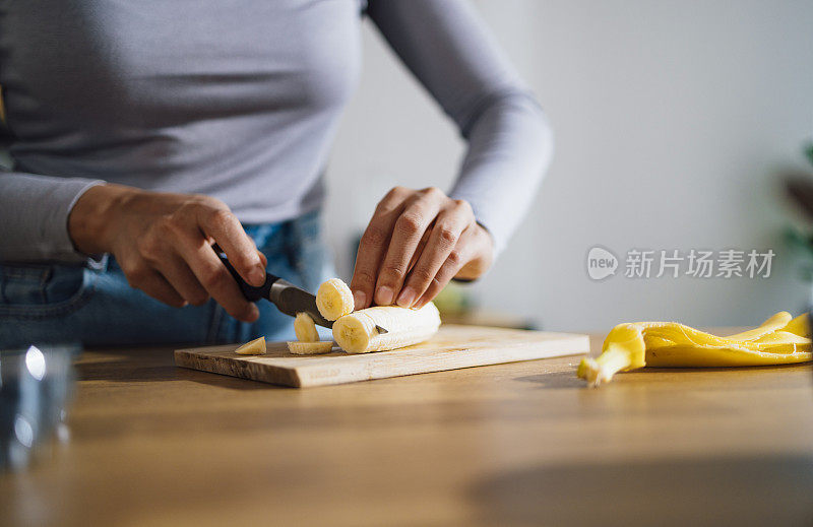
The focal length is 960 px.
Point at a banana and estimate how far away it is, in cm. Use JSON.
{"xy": [389, 320], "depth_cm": 78.2}
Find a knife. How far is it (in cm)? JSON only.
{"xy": [277, 292], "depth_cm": 83.5}
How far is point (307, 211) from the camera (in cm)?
104.0
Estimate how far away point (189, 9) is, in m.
0.908
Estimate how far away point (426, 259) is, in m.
0.827
